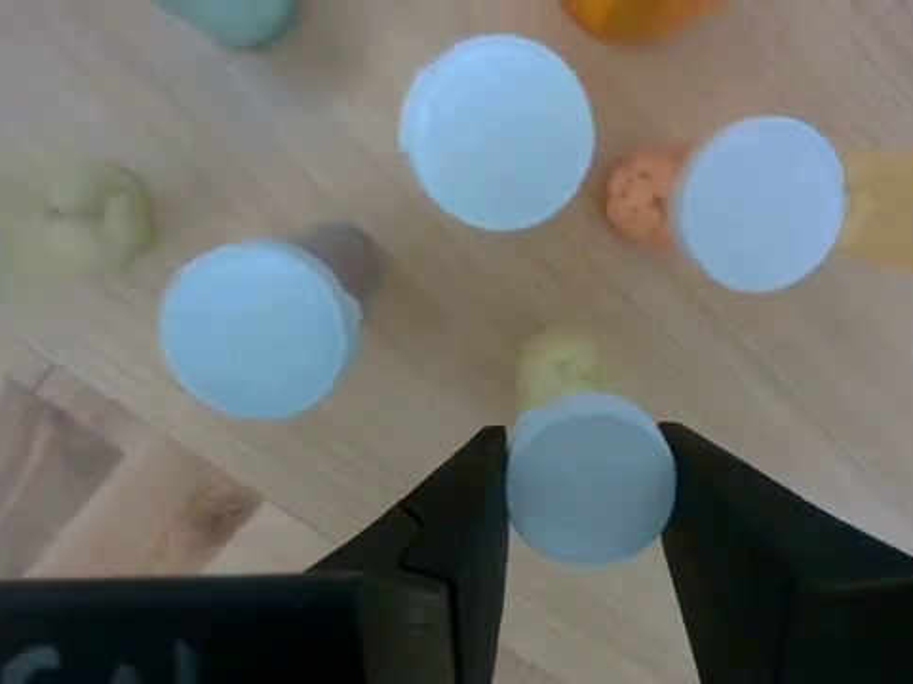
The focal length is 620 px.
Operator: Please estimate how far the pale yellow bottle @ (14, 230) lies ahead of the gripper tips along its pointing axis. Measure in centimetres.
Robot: 3.9 centimetres
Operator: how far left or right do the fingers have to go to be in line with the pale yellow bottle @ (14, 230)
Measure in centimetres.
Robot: left: 12.3 centimetres
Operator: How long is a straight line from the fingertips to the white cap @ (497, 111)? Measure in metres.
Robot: 0.059 metres
